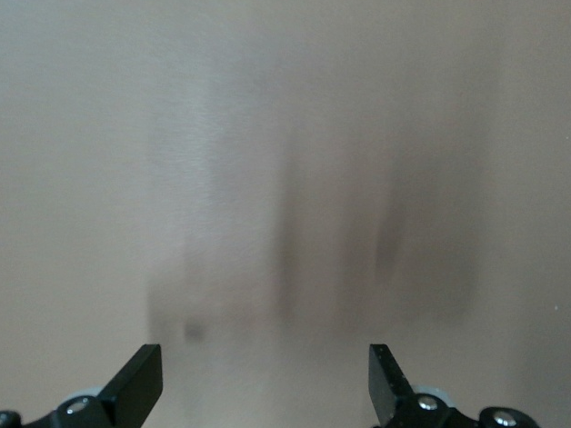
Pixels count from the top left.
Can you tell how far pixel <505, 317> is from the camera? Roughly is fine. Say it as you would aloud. One hundred seventy-nine millimetres
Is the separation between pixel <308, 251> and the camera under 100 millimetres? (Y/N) N
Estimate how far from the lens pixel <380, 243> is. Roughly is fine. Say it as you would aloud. One hundred seventy-four millimetres
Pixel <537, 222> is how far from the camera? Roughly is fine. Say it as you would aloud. One hundred seventy-three millimetres
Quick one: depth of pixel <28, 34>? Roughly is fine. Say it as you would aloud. One hundred sixty-two millimetres
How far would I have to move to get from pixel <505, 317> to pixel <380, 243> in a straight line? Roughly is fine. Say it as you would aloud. Seventy-seven millimetres
